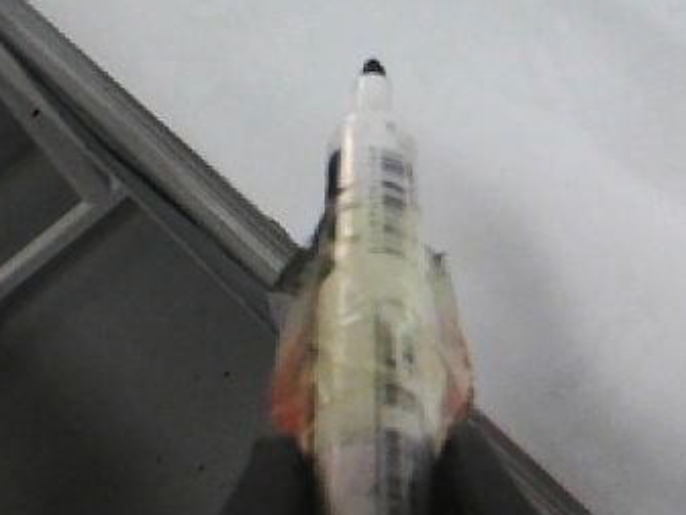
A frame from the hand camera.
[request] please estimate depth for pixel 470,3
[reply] 25.2 centimeters.
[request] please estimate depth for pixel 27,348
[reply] 128.9 centimeters.
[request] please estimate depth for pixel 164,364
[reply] 124.1 centimeters.
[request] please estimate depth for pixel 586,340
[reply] 25.6 centimeters.
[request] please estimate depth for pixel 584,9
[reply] 23.1 centimeters.
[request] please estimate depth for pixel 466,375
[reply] 13.2 centimeters.
